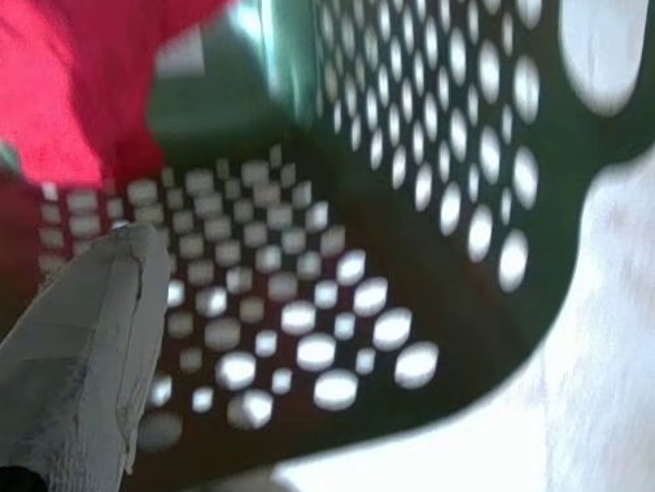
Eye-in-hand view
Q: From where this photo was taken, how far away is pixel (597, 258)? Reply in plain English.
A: Maybe 742 millimeters.
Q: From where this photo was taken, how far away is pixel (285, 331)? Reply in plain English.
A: Maybe 423 millimeters.
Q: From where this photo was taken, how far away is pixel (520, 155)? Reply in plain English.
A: Maybe 360 millimeters.
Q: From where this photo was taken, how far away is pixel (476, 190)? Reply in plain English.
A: Maybe 403 millimeters.
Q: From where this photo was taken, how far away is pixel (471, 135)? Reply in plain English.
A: Maybe 399 millimeters.
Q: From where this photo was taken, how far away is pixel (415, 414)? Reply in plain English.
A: Maybe 366 millimeters.
